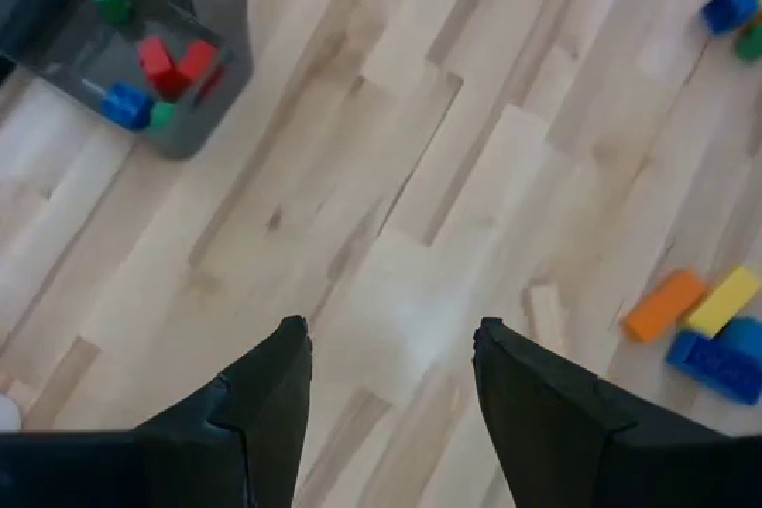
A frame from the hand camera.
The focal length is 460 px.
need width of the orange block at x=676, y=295 The orange block at x=676, y=295: about 2.8 centimeters.
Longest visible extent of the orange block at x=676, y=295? About 7.7 centimeters, I think.
